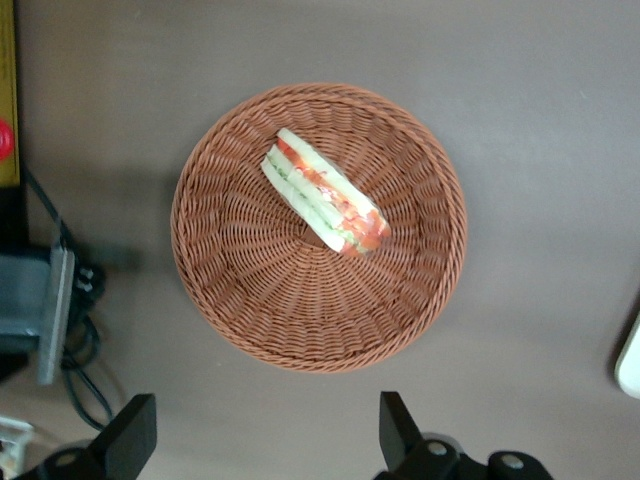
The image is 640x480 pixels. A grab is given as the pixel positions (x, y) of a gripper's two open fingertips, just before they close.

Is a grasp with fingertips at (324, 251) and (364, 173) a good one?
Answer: Yes

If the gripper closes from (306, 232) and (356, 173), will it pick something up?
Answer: Yes

